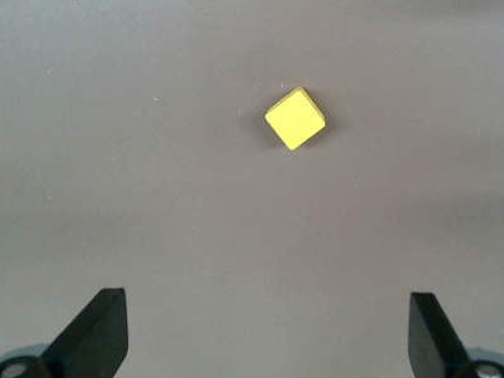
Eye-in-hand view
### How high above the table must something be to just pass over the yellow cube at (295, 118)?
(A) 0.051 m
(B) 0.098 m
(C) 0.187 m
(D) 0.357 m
(A)

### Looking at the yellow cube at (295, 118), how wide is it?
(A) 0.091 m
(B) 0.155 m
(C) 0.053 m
(C)

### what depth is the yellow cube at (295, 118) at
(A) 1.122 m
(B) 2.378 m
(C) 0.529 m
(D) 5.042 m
(C)

